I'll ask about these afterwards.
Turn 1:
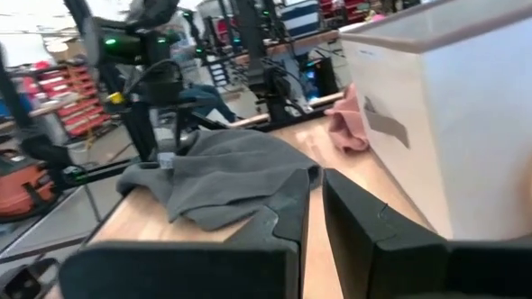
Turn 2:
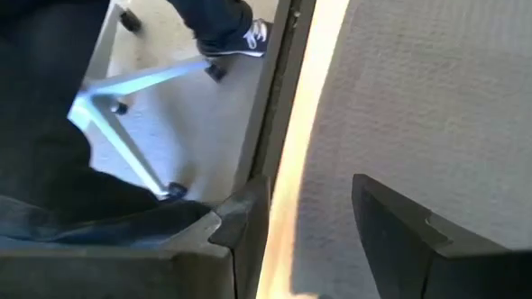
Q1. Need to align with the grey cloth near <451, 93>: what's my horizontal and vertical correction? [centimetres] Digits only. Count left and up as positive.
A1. (-6.0, +3.0)

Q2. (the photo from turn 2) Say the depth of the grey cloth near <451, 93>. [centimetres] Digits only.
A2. 12.5

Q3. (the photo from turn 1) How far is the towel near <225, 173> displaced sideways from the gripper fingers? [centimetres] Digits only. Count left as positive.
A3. +11.7

